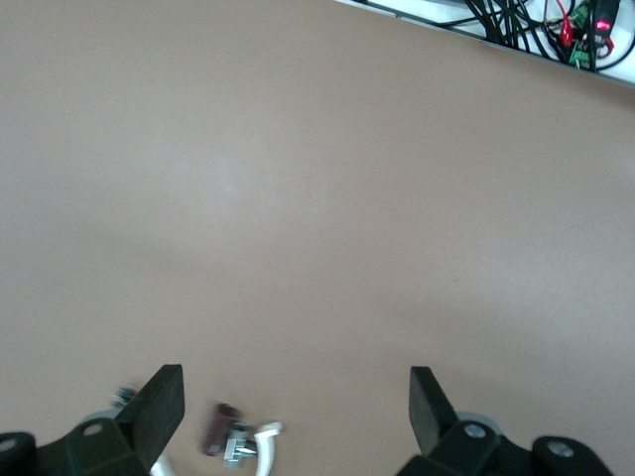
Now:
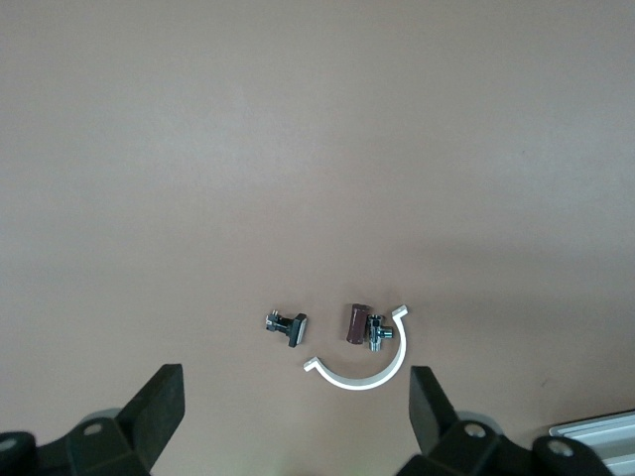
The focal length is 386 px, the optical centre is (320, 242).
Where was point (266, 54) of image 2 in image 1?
[200, 98]
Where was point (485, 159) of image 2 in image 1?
[411, 276]
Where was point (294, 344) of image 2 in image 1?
hidden
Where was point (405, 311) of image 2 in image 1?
[276, 431]
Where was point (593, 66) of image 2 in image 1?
[551, 207]
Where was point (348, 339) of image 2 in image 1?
[203, 445]
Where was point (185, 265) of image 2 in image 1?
[45, 302]
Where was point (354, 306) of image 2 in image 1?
[219, 407]
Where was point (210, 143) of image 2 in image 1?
[114, 176]
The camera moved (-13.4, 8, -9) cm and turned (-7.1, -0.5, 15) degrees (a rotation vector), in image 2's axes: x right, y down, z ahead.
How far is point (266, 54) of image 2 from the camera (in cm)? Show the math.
In image 1: (200, 98)
Lens distortion: small
Without the rotation = (200, 98) rotated by (7.1, 0.5, -15) degrees = (157, 80)
Parallax in x = 157 - 266 = -109 px
Pixels from centre = 157 - 320 = -163 px
Depth = (focal length × move right - pixels from centre × move ahead) / parallax = (386 × (-13.4) - (-163) × (-9)) / (-109) = (-5172.4 - 1467) / (-109) = -6639.4 / (-109) = 60.9 cm
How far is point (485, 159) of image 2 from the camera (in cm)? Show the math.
In image 1: (411, 276)
Lens distortion: small
Without the rotation = (411, 276) rotated by (7.1, 0.5, -15) degrees = (414, 203)
Parallax in x = 414 - 485 = -71 px
Pixels from centre = 414 - 320 = 94 px
Depth = (focal length × move right - pixels from centre × move ahead) / parallax = (386 × (-13.4) - 94 × (-9)) / (-71) = (-5172.4 - (-846)) / (-71) = -4326.4 / (-71) = 60.9 cm
